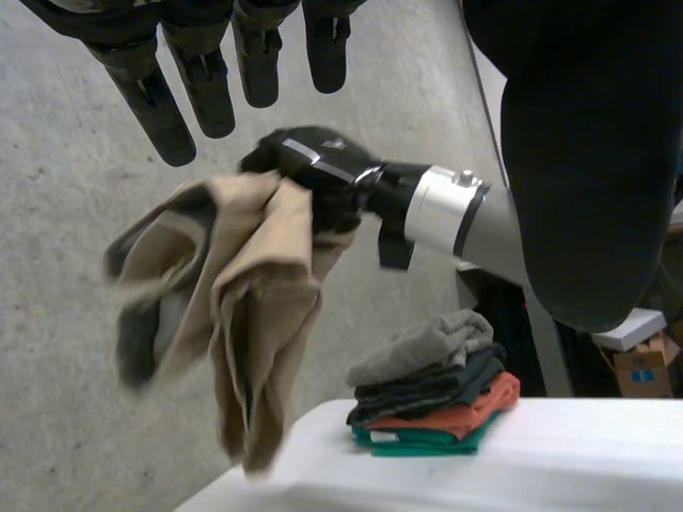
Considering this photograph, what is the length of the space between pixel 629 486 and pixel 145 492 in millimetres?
669

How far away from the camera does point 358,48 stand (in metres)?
1.480

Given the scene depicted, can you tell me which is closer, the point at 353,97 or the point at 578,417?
the point at 578,417

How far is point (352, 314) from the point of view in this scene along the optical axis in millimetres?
1171

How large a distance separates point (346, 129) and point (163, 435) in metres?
0.992

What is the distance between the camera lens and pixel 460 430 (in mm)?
603

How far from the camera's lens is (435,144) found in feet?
6.208

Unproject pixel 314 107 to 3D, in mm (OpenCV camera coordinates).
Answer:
(-82, -441, 1208)

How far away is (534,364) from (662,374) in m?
0.469

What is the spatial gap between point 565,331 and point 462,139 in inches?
42.96

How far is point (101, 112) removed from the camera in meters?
0.718

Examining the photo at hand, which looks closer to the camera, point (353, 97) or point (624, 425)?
point (624, 425)

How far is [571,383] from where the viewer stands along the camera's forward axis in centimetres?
166.7

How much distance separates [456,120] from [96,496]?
2135 mm

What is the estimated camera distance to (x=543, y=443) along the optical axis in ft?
1.915

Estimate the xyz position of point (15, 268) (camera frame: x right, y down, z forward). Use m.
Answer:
(-0.457, 0.012, 0.580)

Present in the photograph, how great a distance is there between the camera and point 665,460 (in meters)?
0.486

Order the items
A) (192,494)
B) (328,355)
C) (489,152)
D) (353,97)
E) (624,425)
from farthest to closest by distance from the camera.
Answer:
(489,152)
(353,97)
(328,355)
(192,494)
(624,425)

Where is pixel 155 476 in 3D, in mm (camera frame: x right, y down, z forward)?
(-303, 351, 673)

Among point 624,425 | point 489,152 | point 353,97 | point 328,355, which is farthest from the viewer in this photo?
point 489,152

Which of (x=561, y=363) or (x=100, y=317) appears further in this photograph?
(x=561, y=363)

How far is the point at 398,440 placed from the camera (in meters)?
0.665

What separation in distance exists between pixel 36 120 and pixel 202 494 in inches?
26.03
